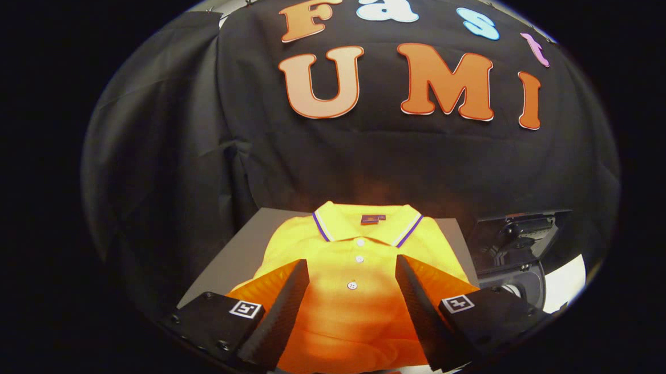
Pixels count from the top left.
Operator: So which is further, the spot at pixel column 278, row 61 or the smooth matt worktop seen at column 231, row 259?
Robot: spot at pixel column 278, row 61
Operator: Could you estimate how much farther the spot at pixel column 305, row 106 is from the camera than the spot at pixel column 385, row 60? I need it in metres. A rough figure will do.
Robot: 0.18
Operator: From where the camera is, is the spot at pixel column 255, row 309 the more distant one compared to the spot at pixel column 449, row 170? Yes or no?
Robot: no
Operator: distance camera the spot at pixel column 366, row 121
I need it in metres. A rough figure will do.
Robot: 0.64
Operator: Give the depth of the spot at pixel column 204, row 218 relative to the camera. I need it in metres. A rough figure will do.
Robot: 0.64
